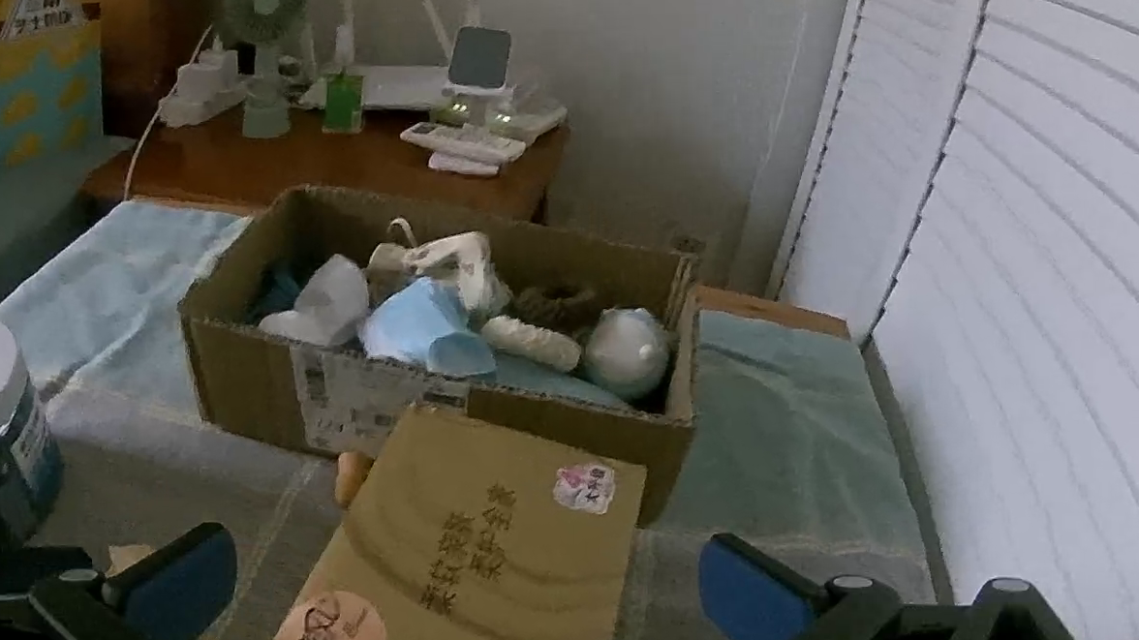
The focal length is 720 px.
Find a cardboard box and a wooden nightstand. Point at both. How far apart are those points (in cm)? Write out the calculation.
Cardboard box: pixel (459, 601), depth ≈ 20.5 cm
Wooden nightstand: pixel (206, 165), depth ≈ 72.0 cm
Offset in the image plane ≈ 40.4 cm
Depth offset = 72.0 − 20.5 = 51.5 cm
Distance = √(offset in the image plane² + depth offset²) = √(40.4² + 51.5²) = 65.5 cm
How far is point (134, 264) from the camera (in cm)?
45.2
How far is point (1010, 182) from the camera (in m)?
0.300
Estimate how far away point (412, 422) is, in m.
0.268
